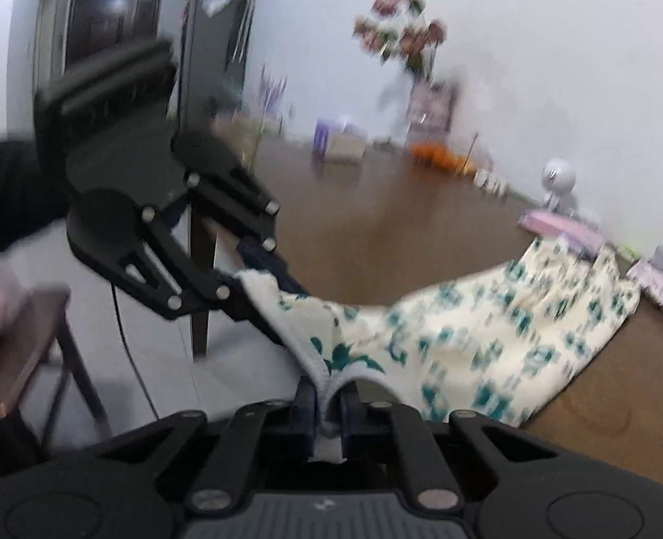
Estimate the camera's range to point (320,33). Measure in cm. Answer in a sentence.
The camera is separated from point (320,33) by 173.0 cm.
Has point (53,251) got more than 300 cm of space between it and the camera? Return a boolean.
false
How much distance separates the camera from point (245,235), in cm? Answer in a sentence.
Looking through the camera, point (245,235) is about 25.2 cm away.
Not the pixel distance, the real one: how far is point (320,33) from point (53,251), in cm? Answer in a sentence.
From point (320,33) to point (53,251) it is 180.8 cm.
